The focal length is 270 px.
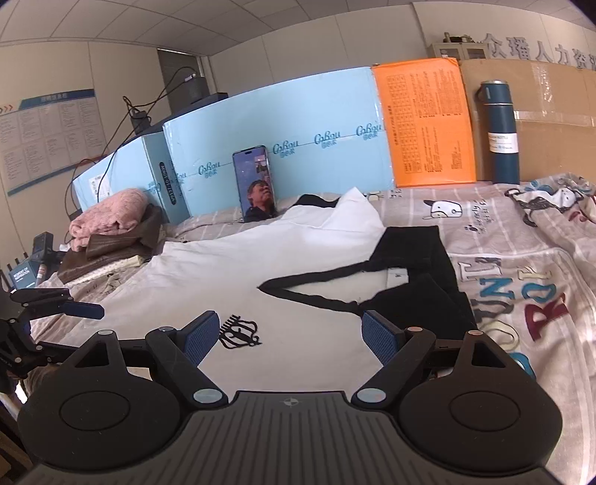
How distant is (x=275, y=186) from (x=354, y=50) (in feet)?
12.474

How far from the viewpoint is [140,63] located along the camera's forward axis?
2.432 meters

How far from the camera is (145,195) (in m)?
0.624

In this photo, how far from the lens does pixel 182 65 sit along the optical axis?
3.156 m

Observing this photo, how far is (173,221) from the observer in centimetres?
66.1

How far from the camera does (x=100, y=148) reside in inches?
81.81

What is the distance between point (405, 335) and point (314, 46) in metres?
4.311

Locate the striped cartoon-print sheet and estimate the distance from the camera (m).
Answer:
(522, 269), 0.200 m

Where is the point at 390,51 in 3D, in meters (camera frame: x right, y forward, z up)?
(1.419, 2.985, 2.733)

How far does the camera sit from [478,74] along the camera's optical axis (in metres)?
0.392

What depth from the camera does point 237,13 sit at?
243.4 cm

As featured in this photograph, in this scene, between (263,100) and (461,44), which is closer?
(263,100)

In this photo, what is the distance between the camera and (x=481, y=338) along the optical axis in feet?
0.244

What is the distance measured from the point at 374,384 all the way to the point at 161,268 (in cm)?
45.1

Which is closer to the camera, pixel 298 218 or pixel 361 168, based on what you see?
pixel 298 218

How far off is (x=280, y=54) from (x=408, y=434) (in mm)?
4434

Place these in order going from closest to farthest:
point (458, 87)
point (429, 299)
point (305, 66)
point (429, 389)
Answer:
point (429, 389), point (429, 299), point (458, 87), point (305, 66)

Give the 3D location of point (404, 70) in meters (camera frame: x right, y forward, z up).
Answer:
(0.244, 0.462, 0.373)
